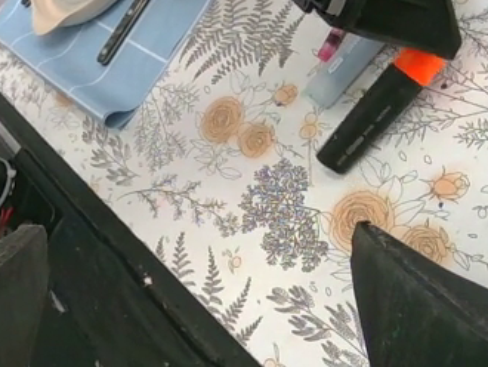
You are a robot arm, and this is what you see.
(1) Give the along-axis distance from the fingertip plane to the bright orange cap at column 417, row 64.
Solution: 18.0 centimeters
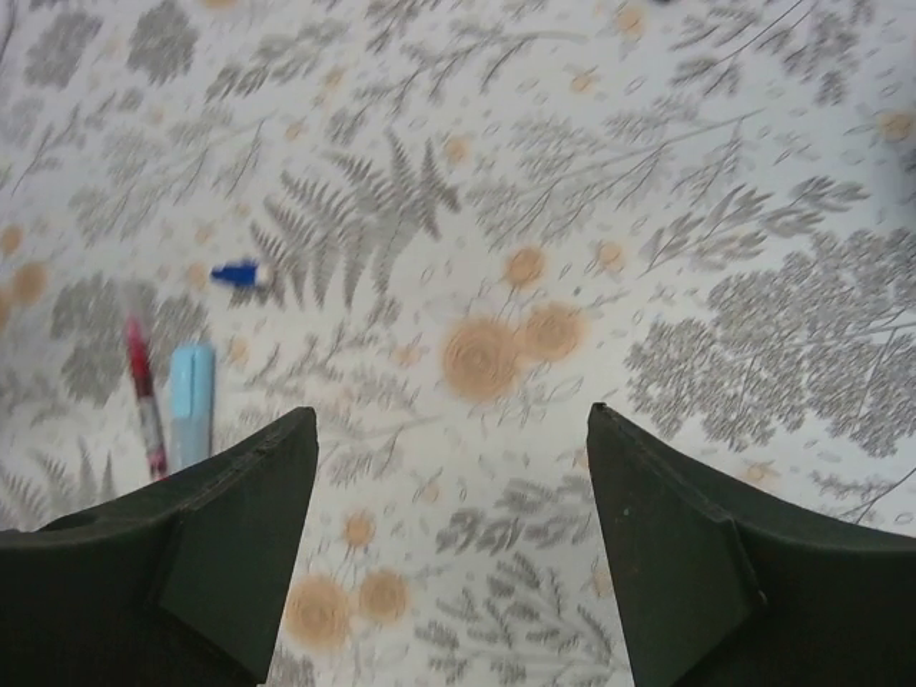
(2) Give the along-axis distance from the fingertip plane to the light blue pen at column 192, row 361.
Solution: 12.9 centimeters
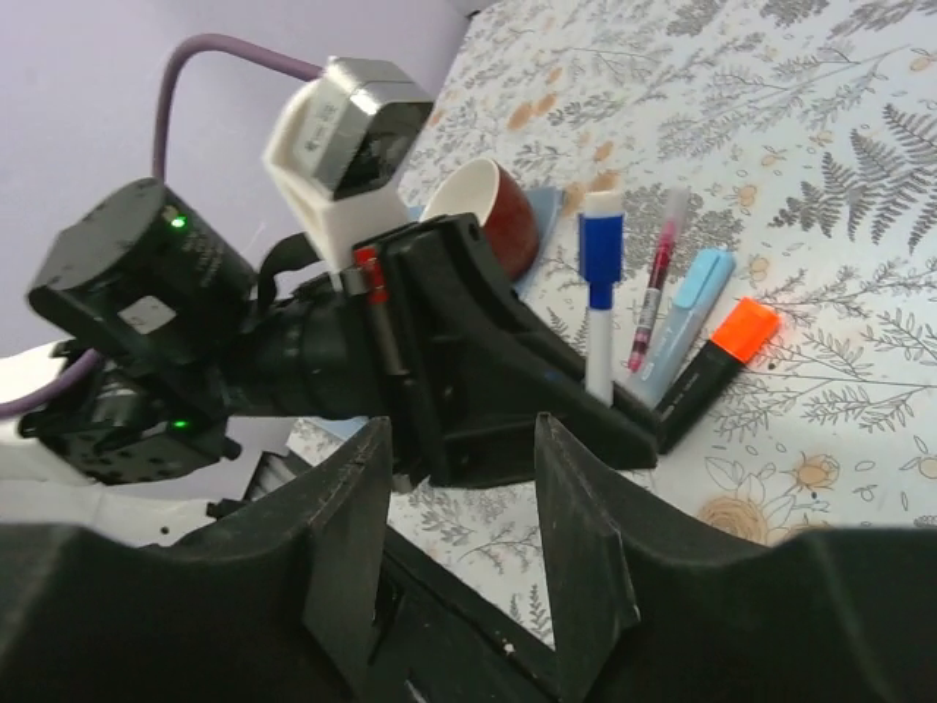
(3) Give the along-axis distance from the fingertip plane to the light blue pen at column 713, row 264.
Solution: 19.8 centimeters
